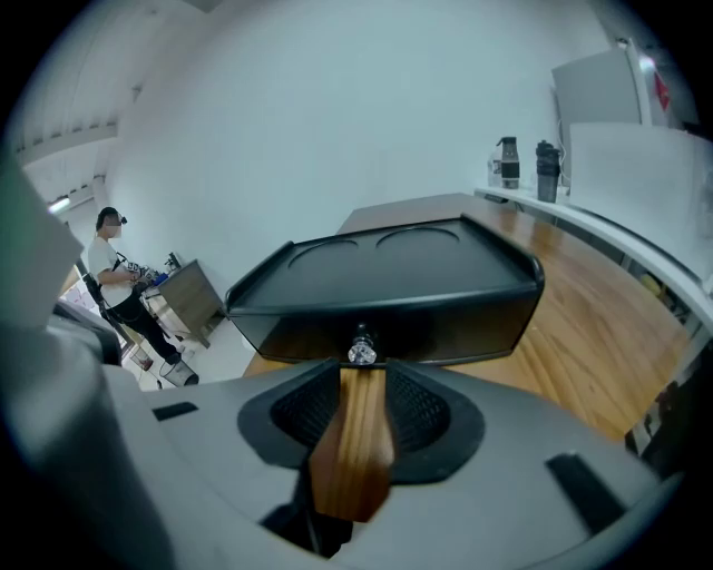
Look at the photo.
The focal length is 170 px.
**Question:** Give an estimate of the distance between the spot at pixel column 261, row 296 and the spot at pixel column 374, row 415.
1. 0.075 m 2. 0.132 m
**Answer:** 2

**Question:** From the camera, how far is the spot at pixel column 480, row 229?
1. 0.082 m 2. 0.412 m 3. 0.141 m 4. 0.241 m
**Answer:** 3

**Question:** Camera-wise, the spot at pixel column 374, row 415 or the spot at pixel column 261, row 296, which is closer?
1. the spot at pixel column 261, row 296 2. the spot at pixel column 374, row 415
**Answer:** 2

